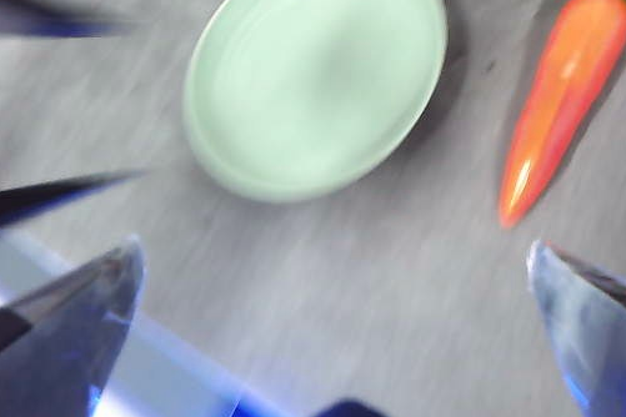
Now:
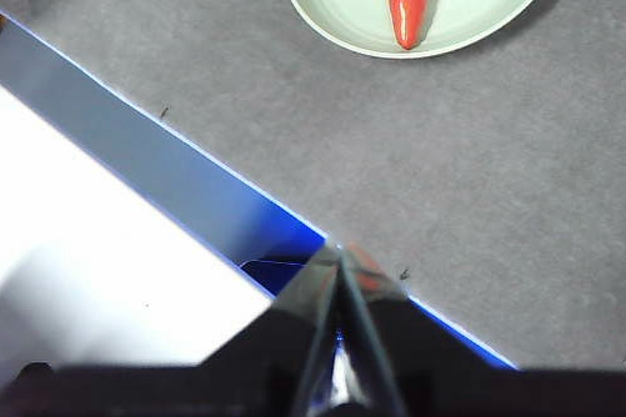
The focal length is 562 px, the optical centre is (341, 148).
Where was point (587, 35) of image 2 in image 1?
[481, 152]
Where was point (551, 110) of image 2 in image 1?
[454, 236]
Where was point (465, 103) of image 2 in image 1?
[371, 236]
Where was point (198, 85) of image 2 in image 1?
[123, 244]
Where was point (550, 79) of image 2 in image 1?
[450, 202]
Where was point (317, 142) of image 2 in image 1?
[236, 294]
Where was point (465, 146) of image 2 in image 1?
[375, 284]
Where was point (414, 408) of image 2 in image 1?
on the gripper
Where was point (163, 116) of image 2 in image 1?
hidden
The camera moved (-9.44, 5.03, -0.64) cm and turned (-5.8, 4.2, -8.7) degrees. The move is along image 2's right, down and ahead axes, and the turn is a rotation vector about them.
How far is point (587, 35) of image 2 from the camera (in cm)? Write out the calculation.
Match in image 1: (481, 152)
Lens distortion: small
Without the rotation = (481, 152) rotated by (5.8, -4.2, 8.7) degrees = (440, 113)
Parallax in x = 440 − 587 = -147 px
Pixels from centre = 440 − 341 = 99 px
Depth = (focal length × move right − pixels from centre × move ahead) ÷ parallax = (562 × (-9.44) − 99 × (-0.64)) ÷ (-147) = (-5305.28 − (-63.36)) ÷ (-147) = -5241.92 ÷ (-147) = 35.7 cm
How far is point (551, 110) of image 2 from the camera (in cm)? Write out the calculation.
Match in image 1: (454, 236)
Lens distortion: small
Without the rotation = (454, 236) rotated by (5.8, -4.2, 8.7) degrees = (401, 191)
Parallax in x = 401 − 551 = -150 px
Pixels from centre = 401 − 341 = 60 px
Depth = (focal length × move right − pixels from centre × move ahead) ÷ parallax = (562 × (-9.44) − 60 × (-0.64)) ÷ (-150) = (-5305.28 − (-38.4)) ÷ (-150) = -5266.88 ÷ (-150) = 35.1 cm
